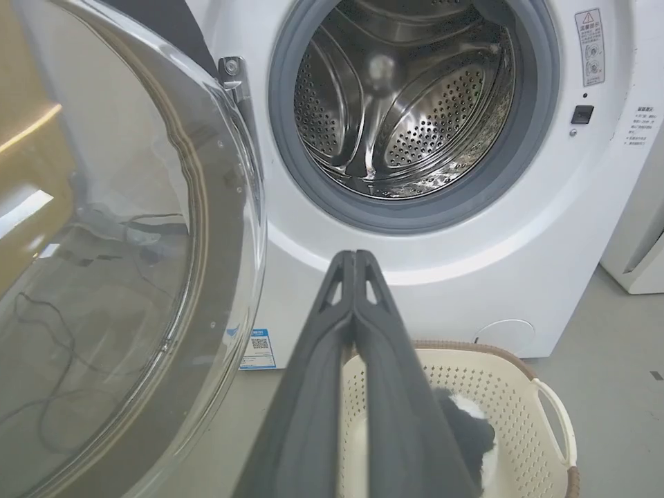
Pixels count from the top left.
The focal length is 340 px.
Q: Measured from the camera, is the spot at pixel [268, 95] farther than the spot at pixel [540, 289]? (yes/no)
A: no
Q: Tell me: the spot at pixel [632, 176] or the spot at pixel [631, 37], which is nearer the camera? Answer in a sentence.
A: That would be the spot at pixel [631, 37].
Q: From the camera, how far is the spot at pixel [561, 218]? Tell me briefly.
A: Around 44.0 cm.
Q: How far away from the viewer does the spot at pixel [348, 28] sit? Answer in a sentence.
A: That's 57.2 cm.
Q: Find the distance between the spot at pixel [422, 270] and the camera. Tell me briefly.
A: Roughly 51.6 cm from the viewpoint.
